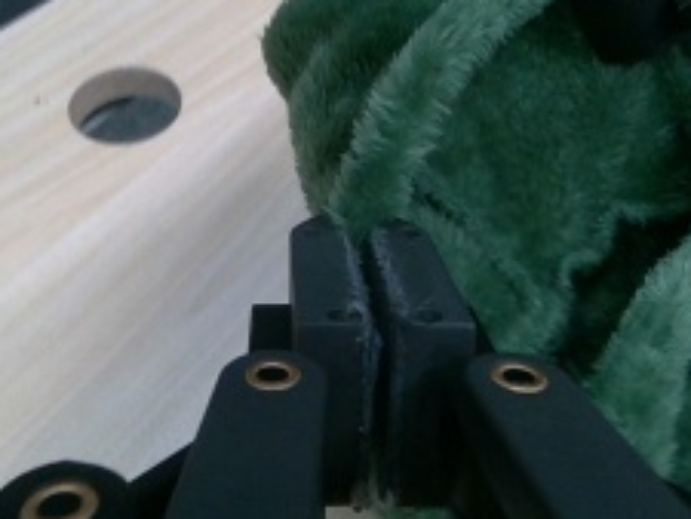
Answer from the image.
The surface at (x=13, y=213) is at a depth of 25.2cm.
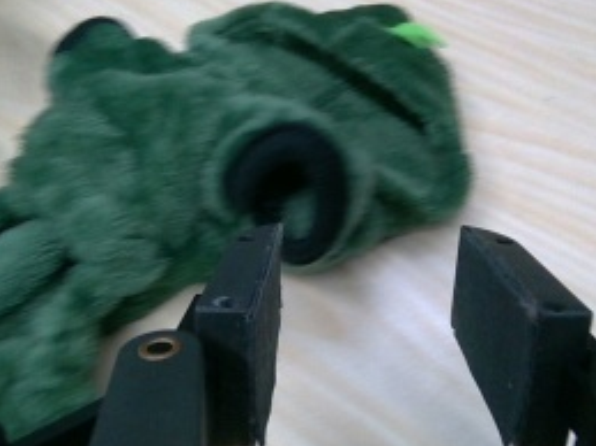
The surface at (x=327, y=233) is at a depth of 14.9cm.
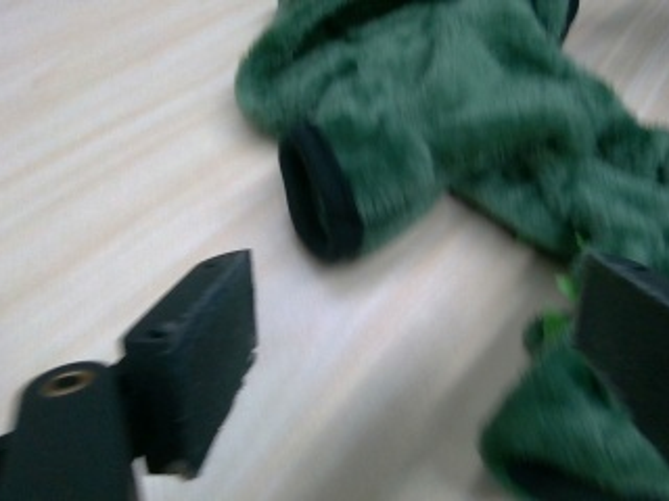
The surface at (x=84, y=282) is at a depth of 17.1cm.
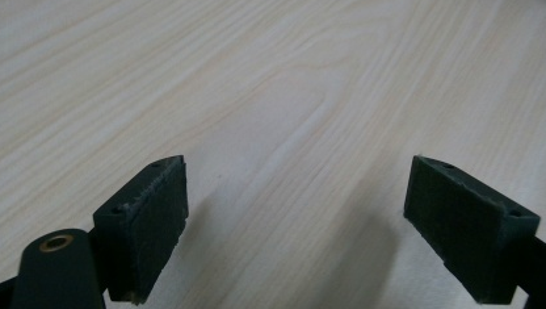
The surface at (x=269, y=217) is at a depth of 10.9cm.
